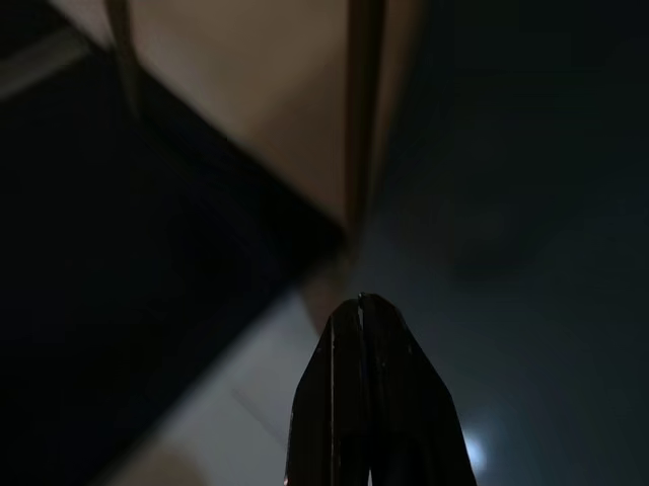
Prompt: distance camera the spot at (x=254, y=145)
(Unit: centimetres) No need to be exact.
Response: Somewhere near 83 cm.

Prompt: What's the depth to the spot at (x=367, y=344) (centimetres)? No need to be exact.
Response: It's about 8 cm away.

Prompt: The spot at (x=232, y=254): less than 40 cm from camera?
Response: nope

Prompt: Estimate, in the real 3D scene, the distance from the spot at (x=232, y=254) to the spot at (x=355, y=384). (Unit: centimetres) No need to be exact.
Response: Roughly 85 cm.

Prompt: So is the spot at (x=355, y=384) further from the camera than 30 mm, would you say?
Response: yep

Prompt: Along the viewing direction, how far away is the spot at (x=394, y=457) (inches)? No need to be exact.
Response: Its depth is about 3 in.

